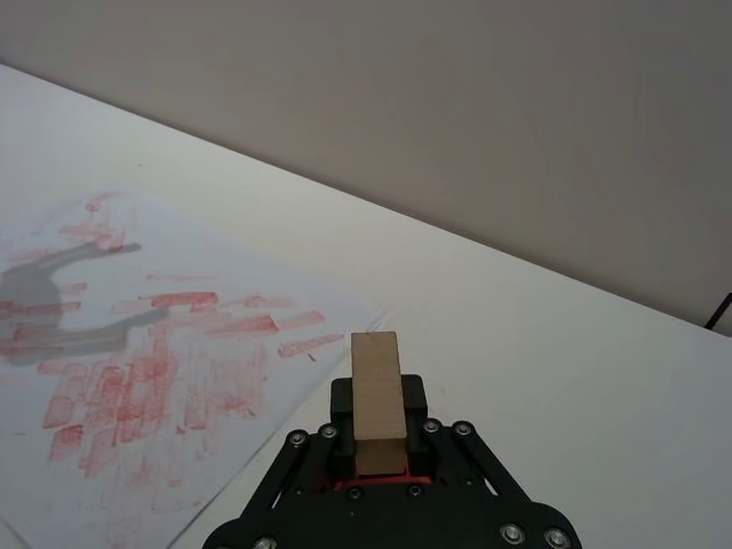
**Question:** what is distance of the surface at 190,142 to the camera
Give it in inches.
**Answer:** 19.9

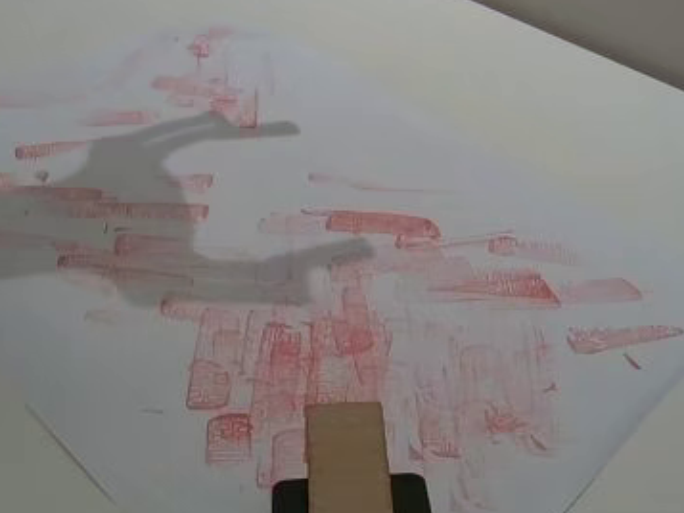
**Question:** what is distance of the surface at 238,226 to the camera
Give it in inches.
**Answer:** 10.8

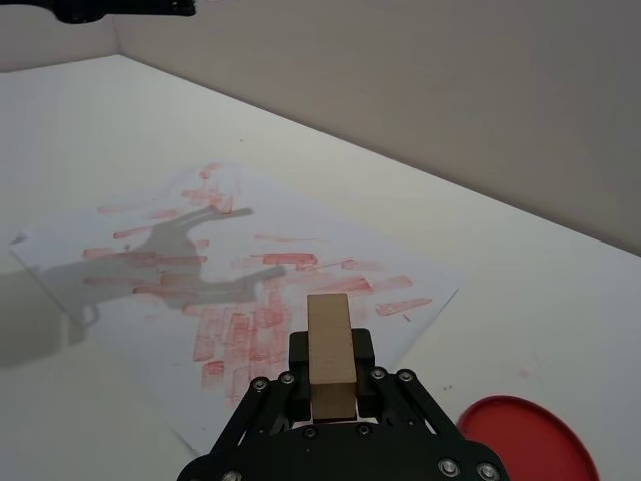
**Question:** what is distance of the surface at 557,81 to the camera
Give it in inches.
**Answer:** 13.2

